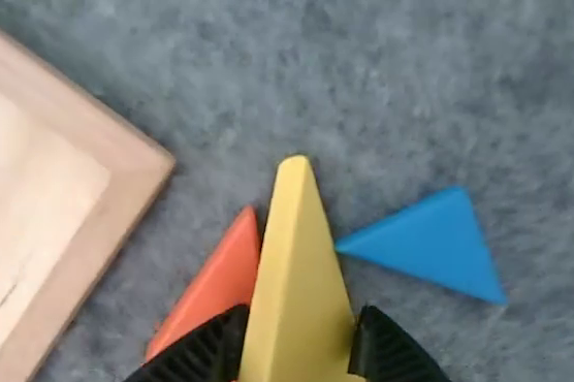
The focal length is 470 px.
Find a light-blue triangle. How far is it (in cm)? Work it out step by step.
Pixel: (431, 253)
Edges: (419, 277), (448, 188)
Size in the image = √((448 − 419)² + (277 − 188)²) = 94 px
Actual size ≈ 2.4 cm
Depth = focal length × actual size / size in the image = 470 × 2.4 / 94 = 12.0 cm
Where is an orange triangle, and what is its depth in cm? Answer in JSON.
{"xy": [216, 284], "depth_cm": 12.1}
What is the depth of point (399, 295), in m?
0.131
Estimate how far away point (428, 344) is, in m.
0.135
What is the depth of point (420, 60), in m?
0.115
